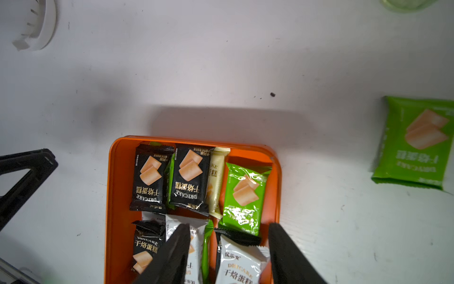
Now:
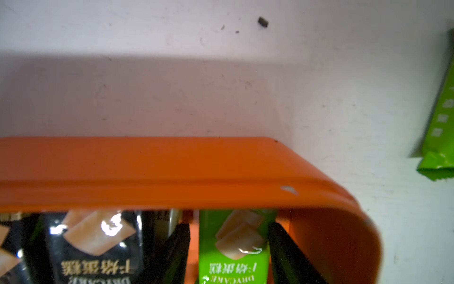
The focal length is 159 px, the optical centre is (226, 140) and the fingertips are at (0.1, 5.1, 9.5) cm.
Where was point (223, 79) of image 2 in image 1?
[252, 118]
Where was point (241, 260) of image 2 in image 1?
[245, 207]
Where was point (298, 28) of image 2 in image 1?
[290, 97]
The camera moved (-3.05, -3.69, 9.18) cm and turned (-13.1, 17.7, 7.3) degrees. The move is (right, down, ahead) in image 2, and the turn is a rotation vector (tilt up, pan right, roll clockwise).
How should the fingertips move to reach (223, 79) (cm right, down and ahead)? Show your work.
Match in image 1: (252, 118)
Lens distortion: small
Without the rotation = (252, 118) rotated by (13.1, -17.7, -7.3) degrees = (197, 79)
Disparity in x = 197 - 223 = -26 px
Pixels from centre = 197 - 226 = -29 px
Depth = (focal length × move right - pixels from centre × move ahead) / disparity = (159 × (-3.05) - (-29) × 9.18) / (-26) = (-484.95 - (-266.22)) / (-26) = -218.73 / (-26) = 8.4 cm
Right of the camera ≈ -0.2 cm
Down from the camera ≈ -3.0 cm
Offset = (right, down, depth) - fingertips = (-0.2, -3.0, 8.4) - (0.1, 5.1, 9.5) = (-0.3, -8.1, -1.1) cm
Would the fingertips close on that exact spot? no
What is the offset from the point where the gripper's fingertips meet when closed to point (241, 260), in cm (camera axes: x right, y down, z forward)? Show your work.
Match in image 1: (245, 207)
Lens distortion: small
Without the rotation = (245, 207) rotated by (13.1, -17.7, -7.3) degrees = (201, 168)
Disparity in y = 168 - 260 = -92 px
Pixels from centre = 168 - 140 = 28 px
Depth = (focal length × move down - pixels from centre × move ahead) / disparity = (159 × (-3.69) - 28 × 9.18) / (-92) = (-586.71 - 257.04) / (-92) = -843.75 / (-92) = 9.2 cm
Right of the camera ≈ 0.8 cm
Down from the camera ≈ 6.4 cm
Offset = (right, down, depth) - fingertips = (0.8, 6.4, 9.2) - (0.1, 5.1, 9.5) = (0.7, 1.3, -0.3) cm
Would the fingertips close on that exact spot? maybe
